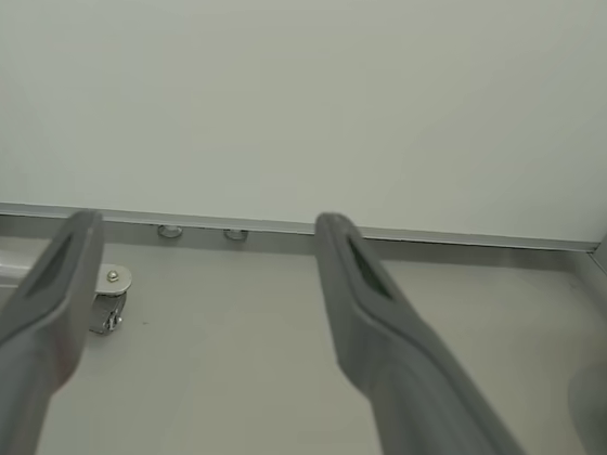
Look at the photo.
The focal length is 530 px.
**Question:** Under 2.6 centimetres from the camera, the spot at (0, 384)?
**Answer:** no

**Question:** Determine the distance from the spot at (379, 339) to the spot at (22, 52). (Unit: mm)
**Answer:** Just about 576 millimetres.

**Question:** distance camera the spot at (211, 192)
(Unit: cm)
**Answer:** It's 69.8 centimetres away.

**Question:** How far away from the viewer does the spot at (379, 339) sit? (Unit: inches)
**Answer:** 3.4 inches or so.

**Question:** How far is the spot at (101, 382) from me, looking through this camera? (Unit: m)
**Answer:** Maybe 0.582 metres.

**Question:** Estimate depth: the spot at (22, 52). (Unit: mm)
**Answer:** 522 millimetres from the camera.

